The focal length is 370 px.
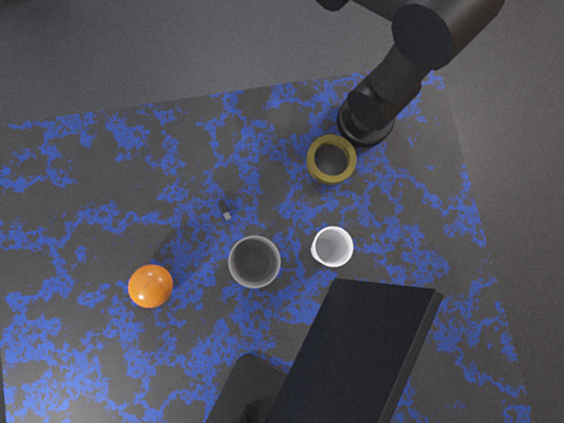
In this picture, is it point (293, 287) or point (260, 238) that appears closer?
point (260, 238)

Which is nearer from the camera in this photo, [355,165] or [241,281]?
[241,281]

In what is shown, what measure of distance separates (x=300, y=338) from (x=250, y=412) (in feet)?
0.526

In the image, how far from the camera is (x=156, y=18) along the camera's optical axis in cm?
171.4

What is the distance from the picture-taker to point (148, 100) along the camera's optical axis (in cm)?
165.1

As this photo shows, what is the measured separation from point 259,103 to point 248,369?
0.547 metres

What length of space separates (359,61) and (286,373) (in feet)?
4.875

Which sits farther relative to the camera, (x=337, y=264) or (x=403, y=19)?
(x=337, y=264)

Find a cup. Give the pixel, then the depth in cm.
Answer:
[254,262], 75.7 cm

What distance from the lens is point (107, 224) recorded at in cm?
75.3

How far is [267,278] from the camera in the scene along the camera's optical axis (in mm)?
675

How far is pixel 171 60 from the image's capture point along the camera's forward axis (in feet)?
5.536

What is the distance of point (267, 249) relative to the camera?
28.27 inches

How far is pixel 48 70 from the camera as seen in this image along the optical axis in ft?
5.386

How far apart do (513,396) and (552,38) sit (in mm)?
1846

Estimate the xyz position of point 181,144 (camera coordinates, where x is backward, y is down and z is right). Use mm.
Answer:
(-788, -140, -211)

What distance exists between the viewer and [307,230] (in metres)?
0.778

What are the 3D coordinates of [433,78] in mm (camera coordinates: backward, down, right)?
(-850, -301, 344)
